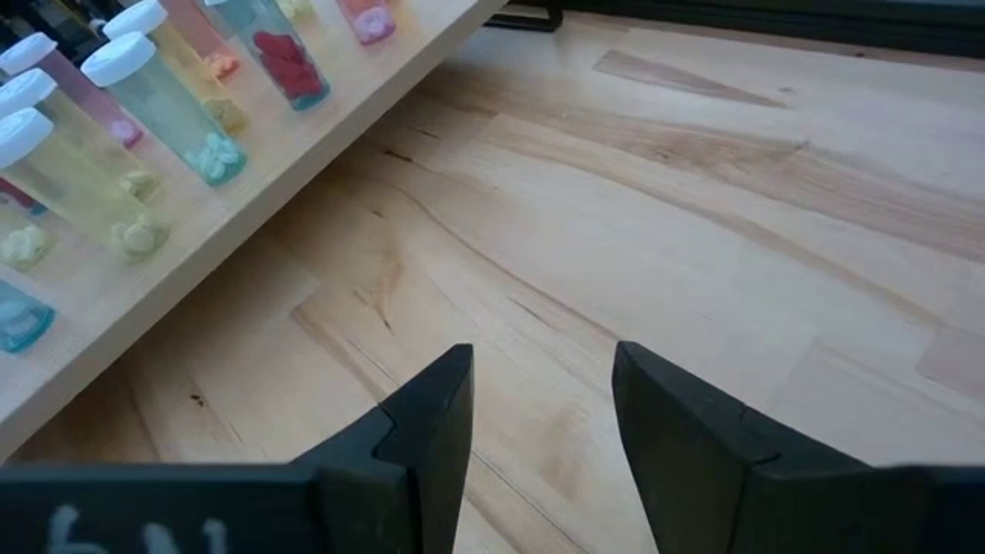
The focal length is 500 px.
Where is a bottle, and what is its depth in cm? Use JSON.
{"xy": [63, 177], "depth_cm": 19.0}
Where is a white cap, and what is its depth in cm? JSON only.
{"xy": [117, 60], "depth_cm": 19.0}
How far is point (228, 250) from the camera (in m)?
0.219
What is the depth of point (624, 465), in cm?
14.8
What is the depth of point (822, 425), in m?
0.138
